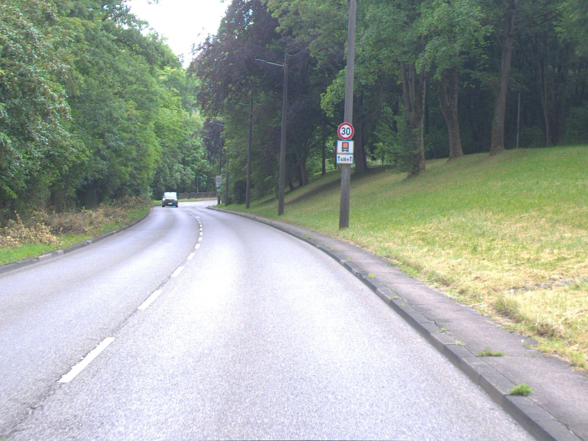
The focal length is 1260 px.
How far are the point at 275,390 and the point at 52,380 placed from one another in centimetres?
185

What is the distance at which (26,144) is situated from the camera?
110ft

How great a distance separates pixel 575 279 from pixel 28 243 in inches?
651

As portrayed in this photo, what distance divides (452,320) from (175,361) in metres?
4.05

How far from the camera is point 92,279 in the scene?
2195 cm

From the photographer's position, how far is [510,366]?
34.8 feet

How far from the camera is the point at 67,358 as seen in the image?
37.8ft

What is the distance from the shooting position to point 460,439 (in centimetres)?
797

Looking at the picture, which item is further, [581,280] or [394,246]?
[394,246]

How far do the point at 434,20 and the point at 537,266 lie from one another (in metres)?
37.6

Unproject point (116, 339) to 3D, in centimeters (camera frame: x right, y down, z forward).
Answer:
(-185, 123, 1315)

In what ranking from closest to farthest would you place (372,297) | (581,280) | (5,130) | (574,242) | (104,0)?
(581,280) < (372,297) < (574,242) < (5,130) < (104,0)

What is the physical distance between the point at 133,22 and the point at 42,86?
109ft

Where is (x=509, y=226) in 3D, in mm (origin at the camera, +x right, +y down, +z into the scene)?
(5156, 146, 30127)

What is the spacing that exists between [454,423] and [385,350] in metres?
3.93

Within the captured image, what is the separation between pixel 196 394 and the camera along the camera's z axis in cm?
963

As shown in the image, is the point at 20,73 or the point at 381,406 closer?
the point at 381,406

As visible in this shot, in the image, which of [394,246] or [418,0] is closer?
[394,246]

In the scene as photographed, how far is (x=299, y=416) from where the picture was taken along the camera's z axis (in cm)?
878

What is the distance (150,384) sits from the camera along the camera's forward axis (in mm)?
10099

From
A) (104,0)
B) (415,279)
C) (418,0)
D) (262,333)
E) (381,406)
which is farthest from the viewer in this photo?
(104,0)

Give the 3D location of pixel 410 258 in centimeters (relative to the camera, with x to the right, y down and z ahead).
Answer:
(248, 80, 2669)

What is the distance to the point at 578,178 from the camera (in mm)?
37631
